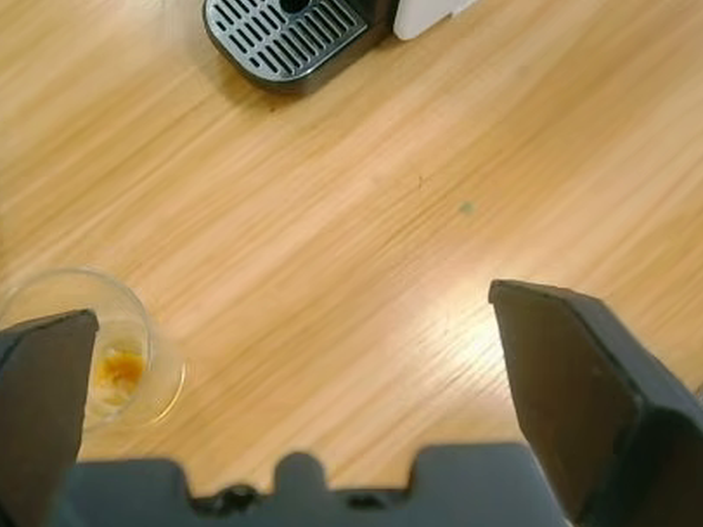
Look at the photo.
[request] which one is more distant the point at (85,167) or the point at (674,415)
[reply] point at (85,167)
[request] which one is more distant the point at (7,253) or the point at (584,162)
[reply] point at (584,162)
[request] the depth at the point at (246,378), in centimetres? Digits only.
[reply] 28.6
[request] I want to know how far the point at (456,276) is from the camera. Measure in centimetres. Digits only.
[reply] 31.9
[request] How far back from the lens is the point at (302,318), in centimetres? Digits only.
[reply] 30.0
